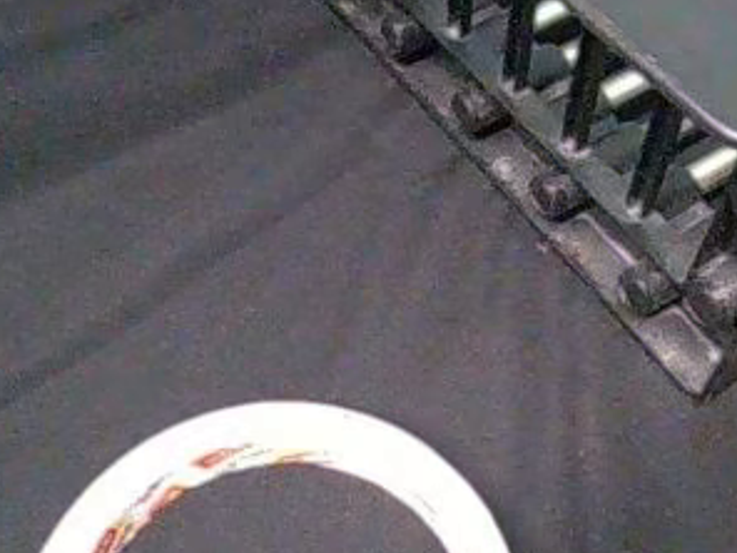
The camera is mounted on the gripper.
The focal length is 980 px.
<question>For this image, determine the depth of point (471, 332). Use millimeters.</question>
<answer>That's 217mm.</answer>
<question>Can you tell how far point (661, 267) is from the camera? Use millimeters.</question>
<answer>It's 201mm away.</answer>
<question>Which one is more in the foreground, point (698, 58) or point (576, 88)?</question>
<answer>It looks like point (698, 58) is nearer.</answer>
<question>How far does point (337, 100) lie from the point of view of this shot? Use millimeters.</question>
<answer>Looks like 260mm.</answer>
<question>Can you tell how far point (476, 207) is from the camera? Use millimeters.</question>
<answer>Point (476, 207) sits about 237mm away.</answer>
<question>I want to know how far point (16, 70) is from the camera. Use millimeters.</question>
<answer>272mm.</answer>
